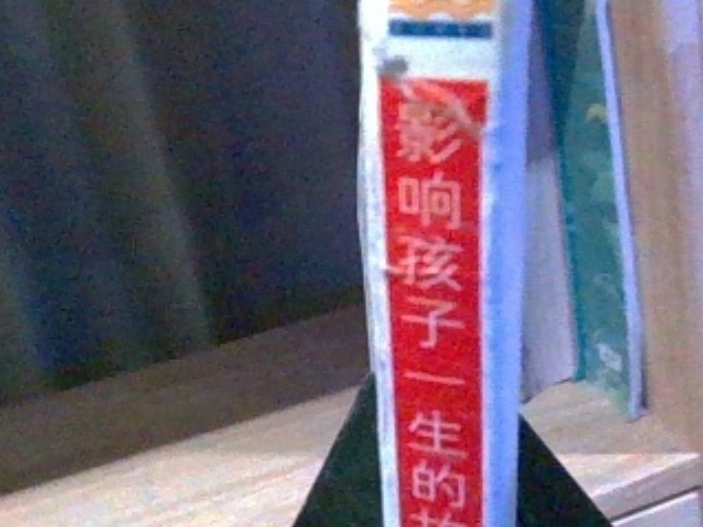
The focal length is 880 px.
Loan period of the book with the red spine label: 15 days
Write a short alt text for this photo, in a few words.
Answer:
Chinese book held near a wooden shelf
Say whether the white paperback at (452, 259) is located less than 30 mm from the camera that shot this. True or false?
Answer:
false
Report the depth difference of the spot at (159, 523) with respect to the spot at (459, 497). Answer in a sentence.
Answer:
The depth of the spot at (159, 523) exceeds that of the spot at (459, 497) by 415 mm.
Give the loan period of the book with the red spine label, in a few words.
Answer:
15 days
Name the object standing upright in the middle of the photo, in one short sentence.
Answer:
It is a book seen from its spine.
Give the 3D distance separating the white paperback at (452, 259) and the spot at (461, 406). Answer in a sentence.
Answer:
The spot at (461, 406) lies at a distance from the white paperback at (452, 259) of about 10 mm.
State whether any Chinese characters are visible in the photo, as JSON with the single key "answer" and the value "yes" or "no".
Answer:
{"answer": "yes"}
